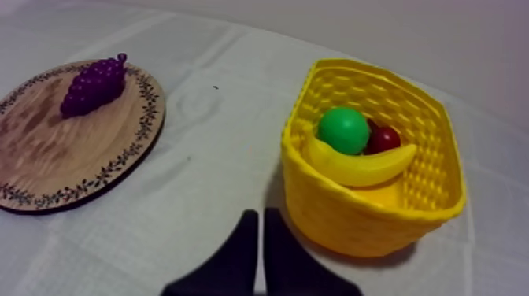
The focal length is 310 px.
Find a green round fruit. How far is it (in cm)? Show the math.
Location: (342, 127)
Edges: (321, 118), (367, 141)
Size in pixels = √((367 − 321)² + (141 − 118)²) = 51 px
True size ≈ 6.3 cm
Distance = focal length × true size ÷ size in pixels = 310 × 6.3 ÷ 51 = 38.3 cm
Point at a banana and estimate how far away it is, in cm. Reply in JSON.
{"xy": [359, 171], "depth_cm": 34.4}
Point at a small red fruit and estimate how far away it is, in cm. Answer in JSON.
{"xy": [384, 138], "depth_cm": 37.8}
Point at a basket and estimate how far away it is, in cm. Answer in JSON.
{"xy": [364, 221], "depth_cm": 22.9}
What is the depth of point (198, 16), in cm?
65.1
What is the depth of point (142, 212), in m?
0.29
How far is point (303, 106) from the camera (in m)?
0.31
